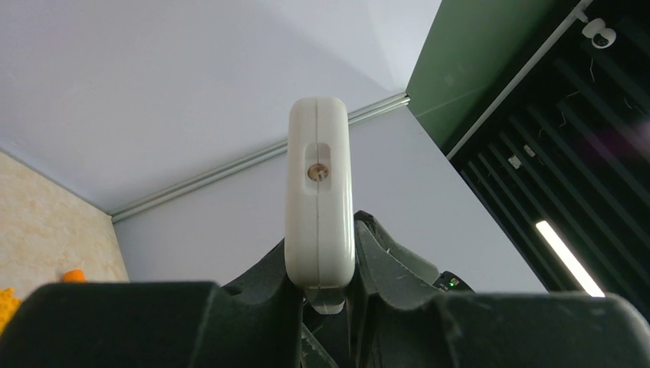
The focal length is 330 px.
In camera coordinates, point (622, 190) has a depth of 2.868 m.
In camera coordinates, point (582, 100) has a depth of 2.986 m.
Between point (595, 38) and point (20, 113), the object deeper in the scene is point (595, 38).
